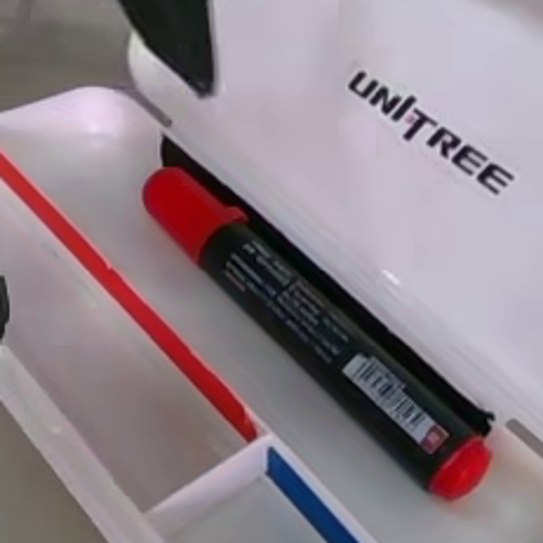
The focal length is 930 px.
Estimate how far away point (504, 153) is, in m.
0.21
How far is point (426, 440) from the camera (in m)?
0.21
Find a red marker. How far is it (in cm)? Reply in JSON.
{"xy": [386, 398], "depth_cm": 22.0}
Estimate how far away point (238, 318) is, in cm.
25.2
